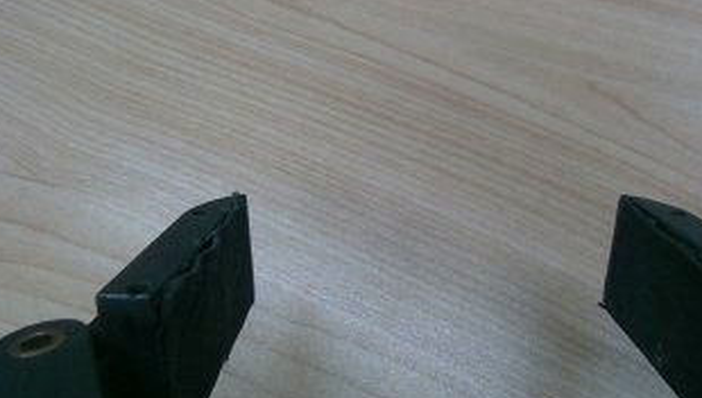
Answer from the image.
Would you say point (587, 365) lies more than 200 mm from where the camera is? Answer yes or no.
no

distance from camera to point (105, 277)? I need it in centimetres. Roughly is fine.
13 cm

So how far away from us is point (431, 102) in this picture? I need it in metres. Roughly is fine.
0.15 m

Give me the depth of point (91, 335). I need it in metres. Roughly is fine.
0.07 m

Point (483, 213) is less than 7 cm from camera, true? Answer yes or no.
no

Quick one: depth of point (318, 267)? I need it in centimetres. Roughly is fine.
13 cm

